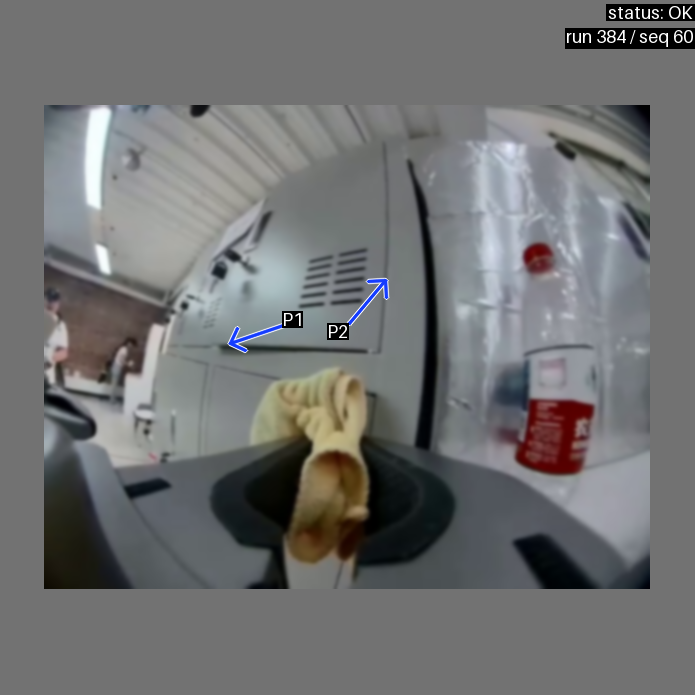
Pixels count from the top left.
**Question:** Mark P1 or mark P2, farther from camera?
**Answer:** mark P1

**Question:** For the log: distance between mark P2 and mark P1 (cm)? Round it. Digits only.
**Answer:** 21

